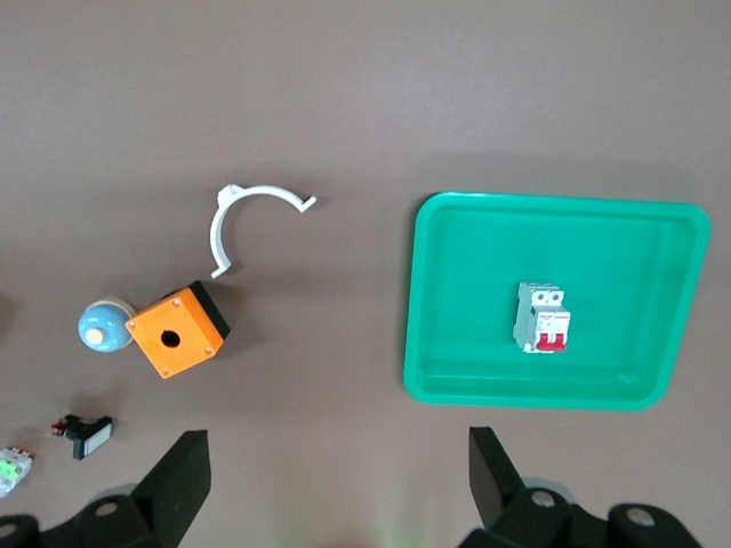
- How far forward must the end effector still travel before its fingertips come level with the white clip near (232, 193)? Roughly is fine.
- about 34 centimeters
- In order to align with the orange box near (181, 331), should the arm translate left or right?
- left
- What's the camera depth reading for the orange box near (181, 331)? Roughly is fine.
- about 48 centimeters
- camera view, up or down, to get the fingers pointed at the white clip near (232, 193)
- up
- left or right of the gripper, the white clip near (232, 193)?
- left
